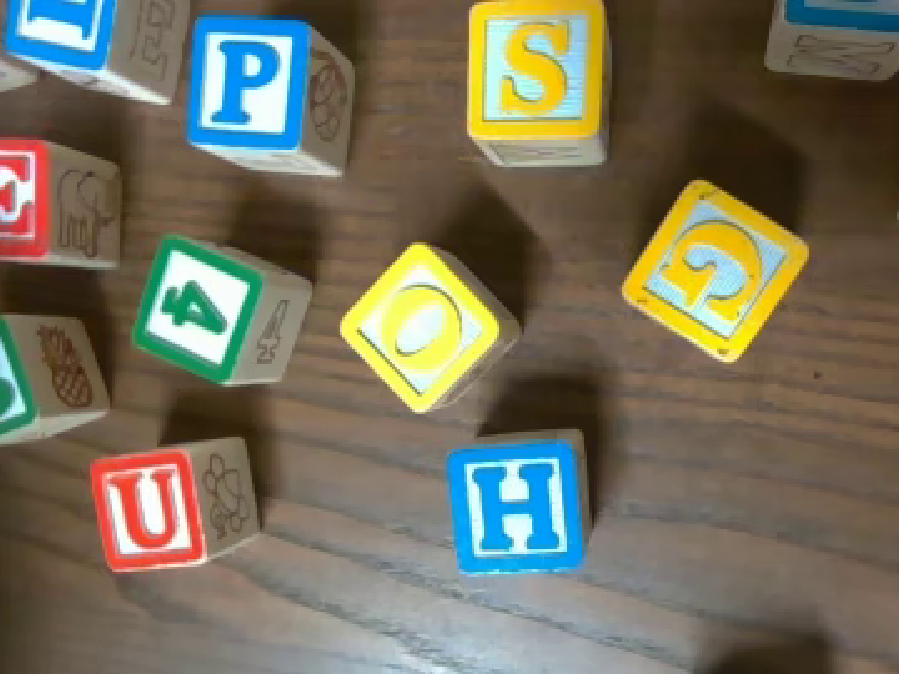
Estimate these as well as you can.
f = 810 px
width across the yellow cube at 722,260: 30 mm
